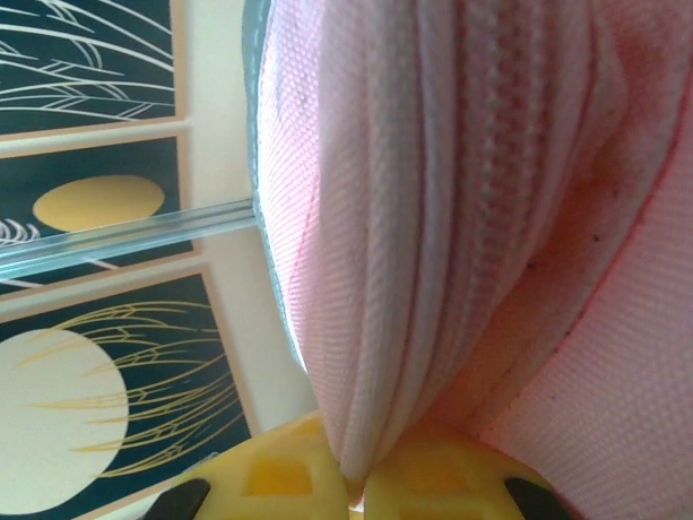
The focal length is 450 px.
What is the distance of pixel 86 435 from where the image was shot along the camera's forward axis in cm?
65.5

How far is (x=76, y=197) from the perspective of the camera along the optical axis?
0.642 metres

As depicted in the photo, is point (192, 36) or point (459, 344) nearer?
point (459, 344)

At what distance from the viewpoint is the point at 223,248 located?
0.827 metres

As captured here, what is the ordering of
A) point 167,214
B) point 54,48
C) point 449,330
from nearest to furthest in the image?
1. point 449,330
2. point 54,48
3. point 167,214

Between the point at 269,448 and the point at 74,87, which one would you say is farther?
the point at 74,87

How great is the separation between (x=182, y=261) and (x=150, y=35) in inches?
16.91

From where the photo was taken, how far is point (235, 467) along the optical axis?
0.217ft

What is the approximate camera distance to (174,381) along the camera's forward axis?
2.356ft

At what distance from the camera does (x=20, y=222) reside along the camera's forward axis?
64.9cm

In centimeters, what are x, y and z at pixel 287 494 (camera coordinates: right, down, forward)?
(-0.8, 3.3, 6.2)

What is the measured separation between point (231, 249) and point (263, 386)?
0.257 meters

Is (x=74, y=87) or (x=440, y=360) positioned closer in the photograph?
(x=440, y=360)

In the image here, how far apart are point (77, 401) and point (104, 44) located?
51.5cm

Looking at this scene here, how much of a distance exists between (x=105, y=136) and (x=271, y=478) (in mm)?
592

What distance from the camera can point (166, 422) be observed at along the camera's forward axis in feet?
2.272

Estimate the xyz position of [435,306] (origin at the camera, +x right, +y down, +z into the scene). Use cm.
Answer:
(1.3, 0.7, 6.5)

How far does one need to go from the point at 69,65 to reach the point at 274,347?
505 millimetres

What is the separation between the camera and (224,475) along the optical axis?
0.210ft

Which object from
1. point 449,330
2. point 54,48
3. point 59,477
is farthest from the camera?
point 59,477

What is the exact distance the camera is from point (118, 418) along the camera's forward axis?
2.214ft

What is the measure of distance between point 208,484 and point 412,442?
3.2 cm

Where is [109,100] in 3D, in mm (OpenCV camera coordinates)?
(-269, -181, 503)
